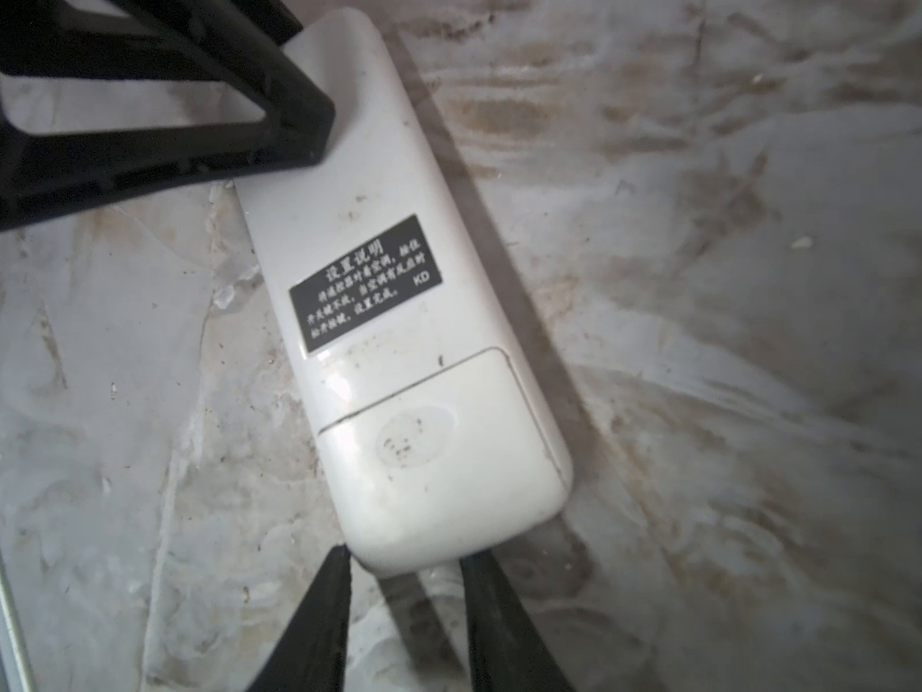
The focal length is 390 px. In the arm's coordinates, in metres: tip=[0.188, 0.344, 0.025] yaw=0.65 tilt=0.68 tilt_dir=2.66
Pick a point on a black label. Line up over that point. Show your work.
Black label: pixel (388, 270)
Spot straight below the gripper: (403, 564)
Gap right in the image ≈ 0.001 m
Gap up in the image ≈ 0.064 m
Image right, in the arm's axes = (cos(yaw), sin(yaw)) = (cos(0.65), sin(0.65)) = (0.796, 0.605)
Image up, in the arm's axes = (-sin(yaw), cos(yaw)) = (-0.605, 0.796)
Move = gap right × image right + gap up × image up = 0.001 × (0.796, 0.605) + 0.064 × (-0.605, 0.796) = (-0.038, 0.052) m
Goal = tip + move = (0.188, 0.344) + (-0.038, 0.052) = (0.150, 0.396) m
Length of the move = √((-0.038)² + 0.052²) = 0.064 m
Lined up before the move (within 0.02 m)? 0.064 ≥ 0.02, so no
